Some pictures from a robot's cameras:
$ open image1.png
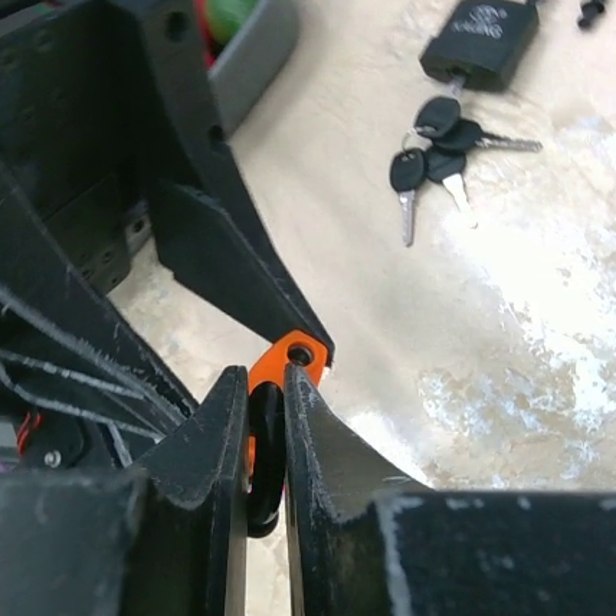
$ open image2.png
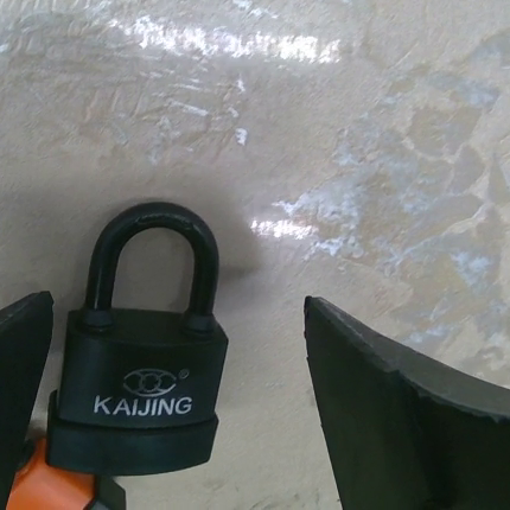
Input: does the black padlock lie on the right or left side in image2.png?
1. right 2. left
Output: 2
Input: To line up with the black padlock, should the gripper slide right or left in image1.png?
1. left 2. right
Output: 2
